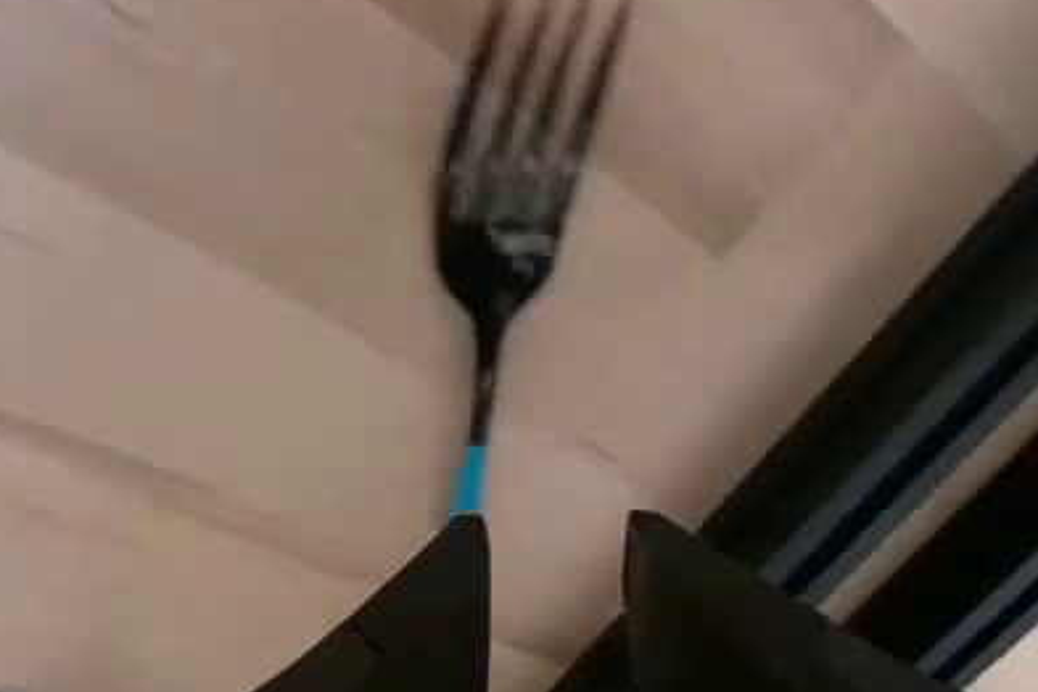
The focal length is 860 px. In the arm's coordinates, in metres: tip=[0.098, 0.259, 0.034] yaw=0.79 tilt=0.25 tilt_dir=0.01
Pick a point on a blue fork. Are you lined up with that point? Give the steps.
Blue fork: pixel (497, 209)
Spot straight below the gripper: (499, 375)
Error right in the picture: about 0.000 m
Error up in the picture: about 0.028 m
Picture right, in the arm's axes = (cos(yaw), sin(yaw)) = (cos(0.79), sin(0.79)) = (0.704, 0.710)
Picture up, in the arm's axes = (-sin(yaw), cos(yaw)) = (-0.710, 0.704)
Move = error right * picture right + error up * picture up = 0.000 * (0.704, 0.710) + 0.028 * (-0.710, 0.704) = (-0.020, 0.020) m
Goal = tip + move = (0.098, 0.259) + (-0.020, 0.020) = (0.078, 0.279) m
Distance to move = sqrt((-0.020)^2 + 0.020^2) = 0.028 m
Lined up (within 0.02 m)? 0.028 >= 0.02, so no
